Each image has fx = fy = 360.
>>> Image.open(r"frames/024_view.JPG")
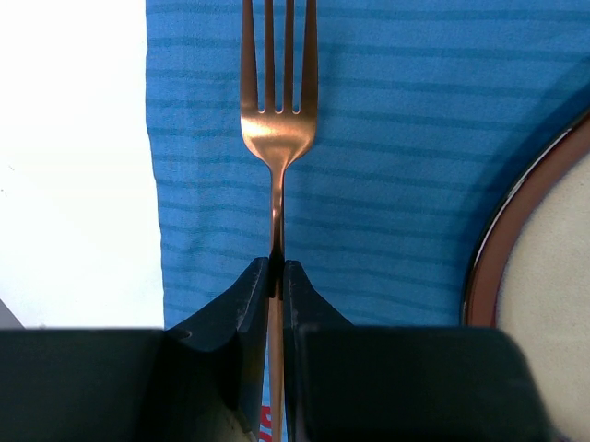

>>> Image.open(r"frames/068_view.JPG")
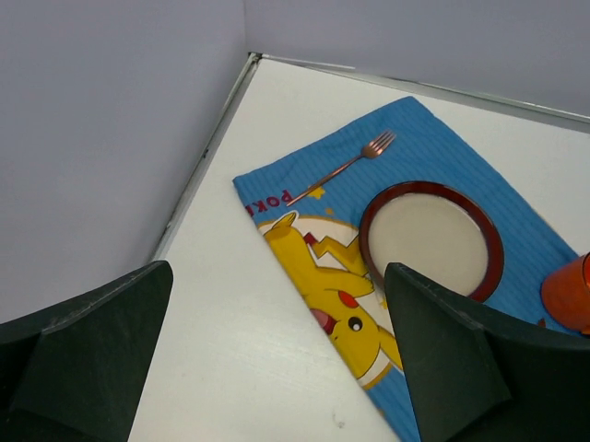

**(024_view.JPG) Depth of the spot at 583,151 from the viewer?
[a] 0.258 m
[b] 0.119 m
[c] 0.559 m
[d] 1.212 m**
[b] 0.119 m

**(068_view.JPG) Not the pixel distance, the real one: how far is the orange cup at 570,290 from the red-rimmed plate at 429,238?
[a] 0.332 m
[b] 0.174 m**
[b] 0.174 m

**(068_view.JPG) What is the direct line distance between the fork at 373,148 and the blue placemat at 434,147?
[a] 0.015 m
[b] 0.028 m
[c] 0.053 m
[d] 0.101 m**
[d] 0.101 m

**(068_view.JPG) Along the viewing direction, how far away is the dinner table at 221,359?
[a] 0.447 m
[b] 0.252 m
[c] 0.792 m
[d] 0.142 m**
[a] 0.447 m

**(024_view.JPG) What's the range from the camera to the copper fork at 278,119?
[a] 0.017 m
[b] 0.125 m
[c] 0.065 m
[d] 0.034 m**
[b] 0.125 m

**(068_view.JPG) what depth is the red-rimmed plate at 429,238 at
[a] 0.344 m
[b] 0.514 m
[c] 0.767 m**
[b] 0.514 m

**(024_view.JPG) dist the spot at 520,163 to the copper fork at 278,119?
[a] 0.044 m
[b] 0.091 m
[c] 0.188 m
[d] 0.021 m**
[b] 0.091 m

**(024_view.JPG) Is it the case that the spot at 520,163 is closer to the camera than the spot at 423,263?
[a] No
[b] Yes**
[b] Yes

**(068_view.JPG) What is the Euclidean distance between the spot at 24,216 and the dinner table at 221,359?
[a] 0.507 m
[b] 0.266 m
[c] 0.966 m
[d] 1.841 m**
[b] 0.266 m

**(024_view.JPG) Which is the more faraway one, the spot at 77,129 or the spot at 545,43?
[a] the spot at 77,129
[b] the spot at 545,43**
[a] the spot at 77,129

